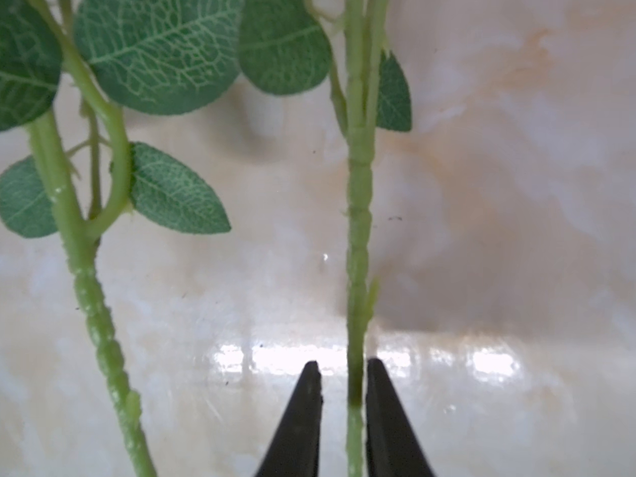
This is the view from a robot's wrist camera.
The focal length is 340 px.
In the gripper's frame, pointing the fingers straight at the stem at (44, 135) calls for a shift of 6 cm to the left and 7 cm up.
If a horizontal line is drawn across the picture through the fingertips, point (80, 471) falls below it.
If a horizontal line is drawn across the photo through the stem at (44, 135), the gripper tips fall below it.
